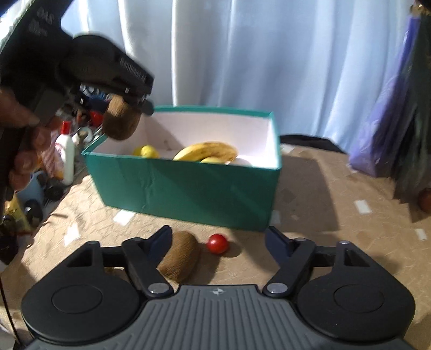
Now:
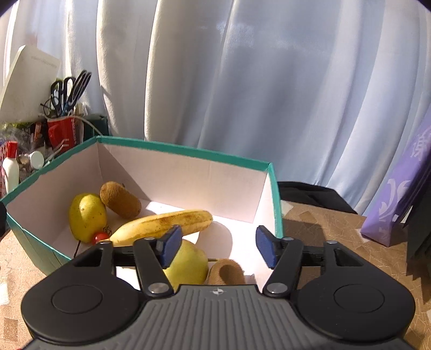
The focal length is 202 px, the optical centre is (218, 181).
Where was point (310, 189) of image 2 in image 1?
[310, 139]
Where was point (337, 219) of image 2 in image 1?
[330, 156]
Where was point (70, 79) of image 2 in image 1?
hidden
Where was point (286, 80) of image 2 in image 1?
[279, 55]
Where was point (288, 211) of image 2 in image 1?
[290, 151]
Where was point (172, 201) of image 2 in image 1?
hidden
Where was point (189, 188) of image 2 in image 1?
[216, 135]
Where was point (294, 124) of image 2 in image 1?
[290, 88]
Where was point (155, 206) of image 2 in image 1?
hidden
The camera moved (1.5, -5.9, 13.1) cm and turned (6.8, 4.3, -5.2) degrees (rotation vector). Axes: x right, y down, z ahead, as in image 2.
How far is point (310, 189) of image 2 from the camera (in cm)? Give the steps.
Same point in image 1: (310, 139)
Lens distortion: too large to triangulate
Estimated depth ≈ 48.3 cm
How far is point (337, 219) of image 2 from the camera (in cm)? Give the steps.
Same point in image 1: (330, 156)
Lens distortion: too large to triangulate
Estimated depth ≈ 34.9 cm
